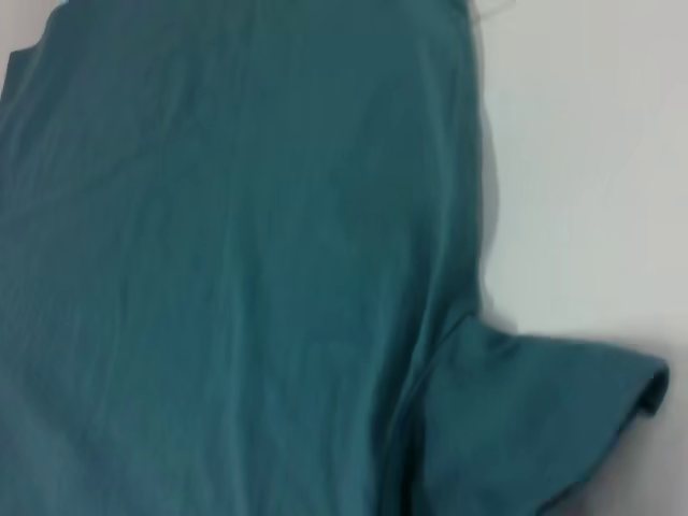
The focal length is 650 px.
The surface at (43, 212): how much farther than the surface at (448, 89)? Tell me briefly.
Roughly 0.211 m.
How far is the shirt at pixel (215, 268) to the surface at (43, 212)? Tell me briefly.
Roughly 0.235 m.
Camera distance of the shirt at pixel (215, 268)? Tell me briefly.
Approximately 0.369 m.
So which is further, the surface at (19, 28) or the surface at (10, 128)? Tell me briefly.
The surface at (19, 28) lies farther out.
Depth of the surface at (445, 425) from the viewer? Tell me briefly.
The camera is 0.248 m from the surface at (445, 425).
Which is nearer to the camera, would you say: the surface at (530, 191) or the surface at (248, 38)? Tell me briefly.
Should be the surface at (530, 191).
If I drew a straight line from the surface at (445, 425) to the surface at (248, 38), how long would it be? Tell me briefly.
Looks like 0.310 m.
